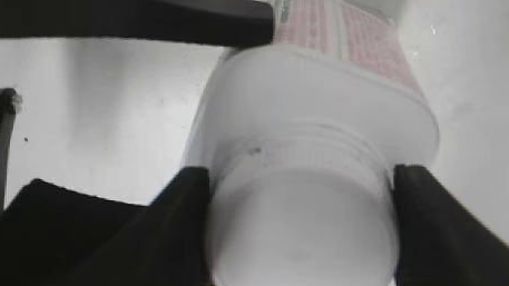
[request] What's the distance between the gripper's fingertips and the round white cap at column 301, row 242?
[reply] 0.016 m
